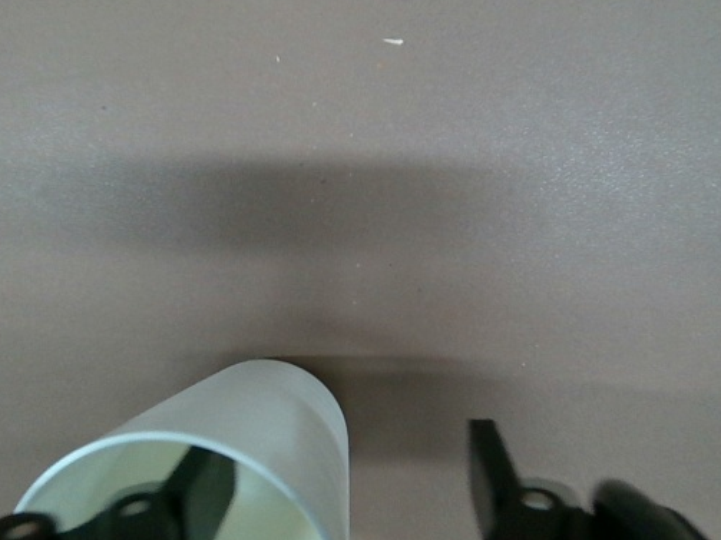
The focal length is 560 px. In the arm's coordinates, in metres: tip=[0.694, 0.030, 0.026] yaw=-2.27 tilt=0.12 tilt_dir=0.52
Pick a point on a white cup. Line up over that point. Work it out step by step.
White cup: pixel (263, 414)
Where the gripper would land: (346, 440)
Error right in the image ≈ -0.016 m
Error up in the image ≈ 0.019 m
Image right, in the arm's axes = (cos(yaw), sin(yaw)) = (cos(-2.27), sin(-2.27)) = (-0.644, -0.765)
Image up, in the arm's axes = (-sin(yaw), cos(yaw)) = (0.765, -0.644)
Move = error right × image right + error up × image up = -0.016 × (-0.644, -0.765) + 0.019 × (0.765, -0.644) = (0.025, 0.000) m
Goal = tip + move = (0.694, 0.030) + (0.025, 0.000) = (0.719, 0.030) m
Distance to move = √(0.025² + 0.000²) = 0.025 m
Lined up already (within 0.02 m)? 0.025 ≥ 0.02, so no
